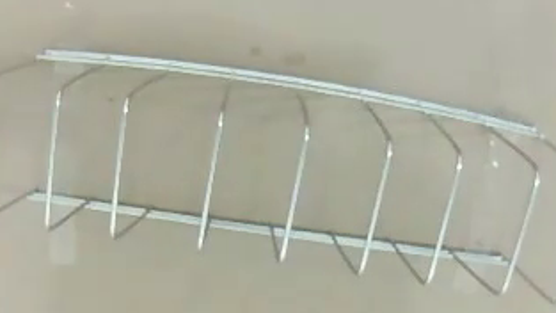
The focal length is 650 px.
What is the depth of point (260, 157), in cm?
38.0
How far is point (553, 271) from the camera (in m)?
0.410
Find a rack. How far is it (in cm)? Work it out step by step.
Pixel: (421, 258)
Edge pixels: (273, 245), (297, 78)
Span in pixels = sqrt((297 - 273)^2 + (245 - 78)^2) = 169 px
Physical span: about 10.3 cm
Distance = focal length * physical span / span in pixels = 650 * 10.3 / 169 = 39.6 cm
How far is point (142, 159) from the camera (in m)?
0.377
